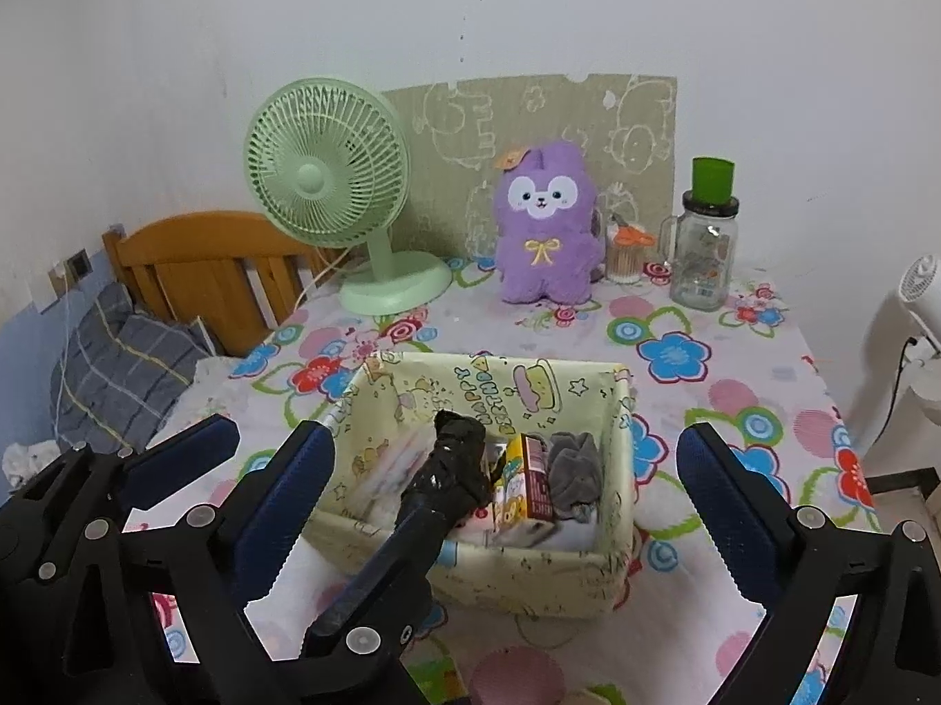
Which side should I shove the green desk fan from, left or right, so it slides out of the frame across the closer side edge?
Right.
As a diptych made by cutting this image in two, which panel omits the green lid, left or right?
Left.
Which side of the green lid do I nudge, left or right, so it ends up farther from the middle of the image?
Left.
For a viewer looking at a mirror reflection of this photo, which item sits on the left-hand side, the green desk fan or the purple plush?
The purple plush.
